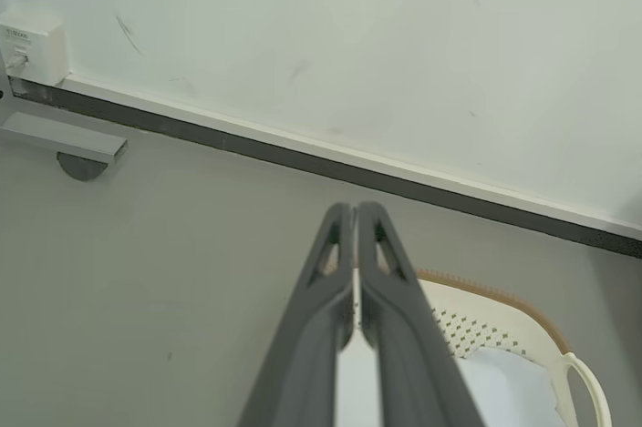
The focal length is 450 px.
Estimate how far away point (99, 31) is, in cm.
67.6
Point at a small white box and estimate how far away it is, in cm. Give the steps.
Pixel: (29, 32)
Edge pixels: (26, 7), (37, 83)
Apparent size = sqrt((37 - 26)^2 + (83 - 7)^2) = 77 px
Physical size: about 11.4 cm
Distance from the camera = focal length * physical size / apparent size = 450 * 11.4 / 77 = 66.6 cm
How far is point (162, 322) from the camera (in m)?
0.54
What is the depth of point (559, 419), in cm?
43.9
